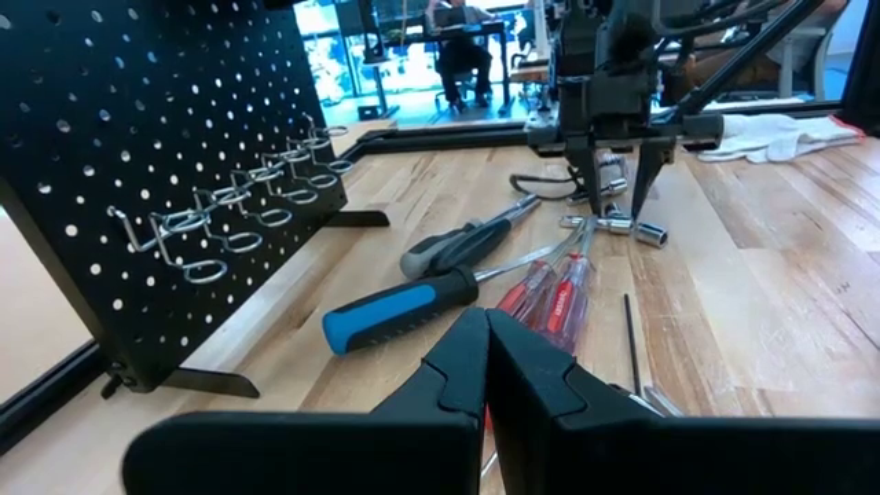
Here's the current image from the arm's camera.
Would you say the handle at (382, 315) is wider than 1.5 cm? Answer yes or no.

yes

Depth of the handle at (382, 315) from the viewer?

about 32.9 cm

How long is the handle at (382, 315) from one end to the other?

about 12.7 cm

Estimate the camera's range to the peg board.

about 30.0 cm

